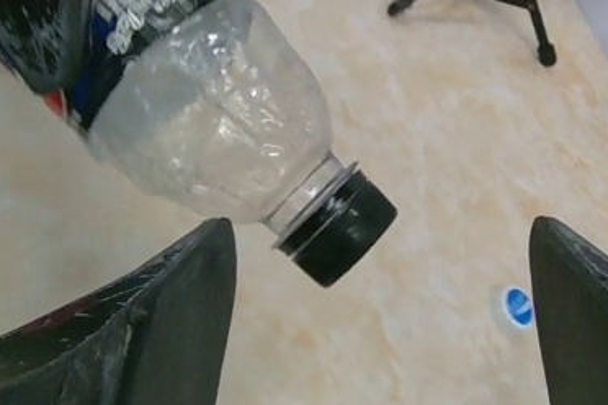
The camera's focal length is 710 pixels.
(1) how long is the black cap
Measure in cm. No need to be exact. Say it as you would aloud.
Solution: Three centimetres.
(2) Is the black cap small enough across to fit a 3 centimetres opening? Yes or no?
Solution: Yes.
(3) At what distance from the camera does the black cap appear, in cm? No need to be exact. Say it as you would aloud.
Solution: Eighteen centimetres.
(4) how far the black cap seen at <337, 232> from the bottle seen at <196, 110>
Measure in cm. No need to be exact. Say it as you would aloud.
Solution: Five centimetres.
